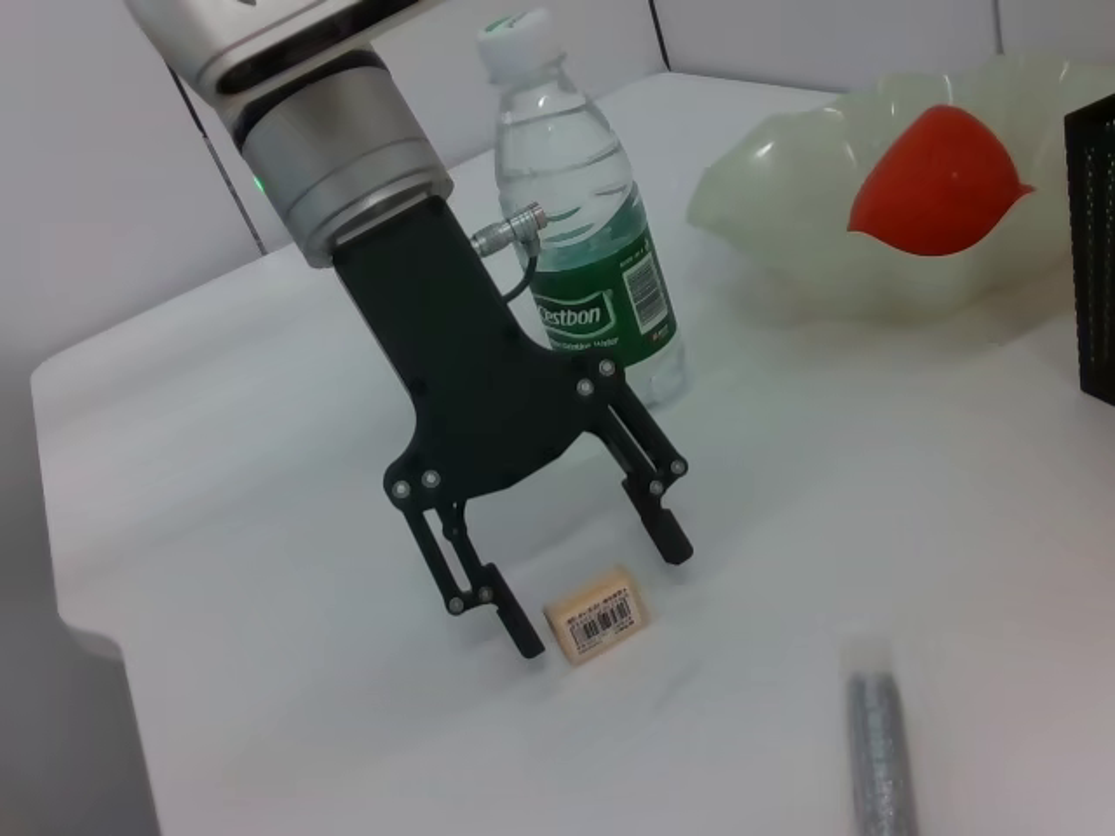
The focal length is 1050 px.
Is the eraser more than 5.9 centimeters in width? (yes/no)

no

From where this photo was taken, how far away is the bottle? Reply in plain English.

The estimated depth of the bottle from the camera is 44.3 centimeters.

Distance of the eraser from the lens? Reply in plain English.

The eraser has a depth from the camera of 36.1 centimeters.

